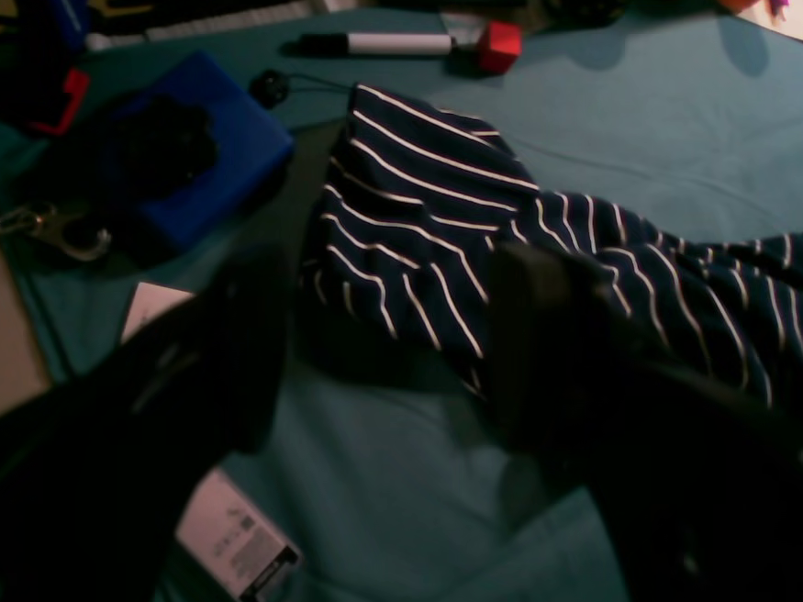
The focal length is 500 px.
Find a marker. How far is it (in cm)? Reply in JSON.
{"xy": [391, 43], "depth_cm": 43.2}
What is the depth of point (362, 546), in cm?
36.6
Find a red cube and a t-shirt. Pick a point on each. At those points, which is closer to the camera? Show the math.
Red cube: pixel (501, 47), depth ≈ 44.5 cm
T-shirt: pixel (428, 223), depth ≈ 38.3 cm
Depths: 38.3 < 44.5
Answer: t-shirt
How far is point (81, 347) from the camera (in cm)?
34.4
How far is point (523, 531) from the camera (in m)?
0.40
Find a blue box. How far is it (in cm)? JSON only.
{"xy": [246, 142], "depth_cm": 35.4}
